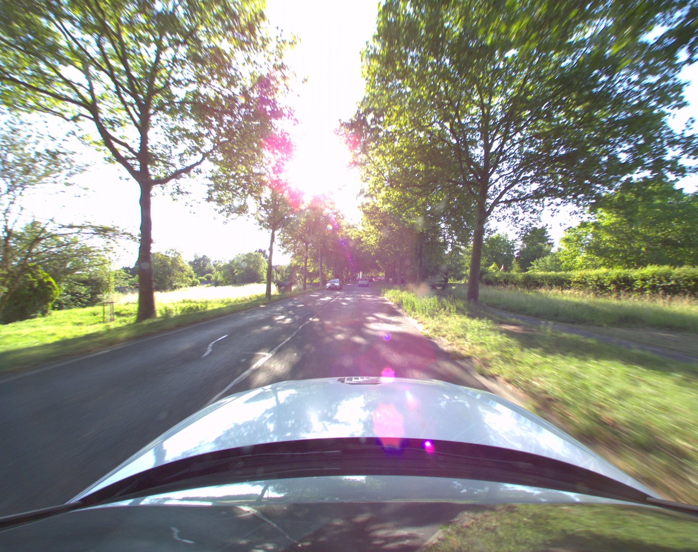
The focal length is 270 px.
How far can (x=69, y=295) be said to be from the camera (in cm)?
2968

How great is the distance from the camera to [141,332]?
726 centimetres

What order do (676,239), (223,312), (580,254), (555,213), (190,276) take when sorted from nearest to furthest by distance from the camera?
(223,312)
(555,213)
(676,239)
(580,254)
(190,276)

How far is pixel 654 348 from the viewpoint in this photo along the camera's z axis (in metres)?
8.84

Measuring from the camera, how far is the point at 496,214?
56.1ft

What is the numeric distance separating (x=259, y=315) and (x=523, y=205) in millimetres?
15002

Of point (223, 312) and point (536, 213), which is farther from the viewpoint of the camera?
point (536, 213)

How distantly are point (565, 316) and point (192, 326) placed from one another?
1839 cm

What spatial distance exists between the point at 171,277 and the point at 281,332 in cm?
6894

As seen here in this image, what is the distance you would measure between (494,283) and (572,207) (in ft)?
93.0

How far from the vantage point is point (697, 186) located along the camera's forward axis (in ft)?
106

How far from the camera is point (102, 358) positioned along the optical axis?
5.26m

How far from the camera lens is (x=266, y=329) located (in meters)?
8.08

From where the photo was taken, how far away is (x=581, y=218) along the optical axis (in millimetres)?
12598

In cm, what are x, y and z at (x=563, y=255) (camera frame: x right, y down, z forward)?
(2251, -215, 2729)

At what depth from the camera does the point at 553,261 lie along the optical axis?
58375 millimetres

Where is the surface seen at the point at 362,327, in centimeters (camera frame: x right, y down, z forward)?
(42, 159, 824)

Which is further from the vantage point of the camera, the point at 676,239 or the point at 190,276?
the point at 190,276

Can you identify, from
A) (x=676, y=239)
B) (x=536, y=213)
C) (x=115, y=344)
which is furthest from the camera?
(x=676, y=239)

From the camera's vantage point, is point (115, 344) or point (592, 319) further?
point (592, 319)

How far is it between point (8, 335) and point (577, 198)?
28.8 metres

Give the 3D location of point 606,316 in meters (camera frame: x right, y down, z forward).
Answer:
(13.71, 2.14, 13.73)

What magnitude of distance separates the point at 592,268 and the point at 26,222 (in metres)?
39.9
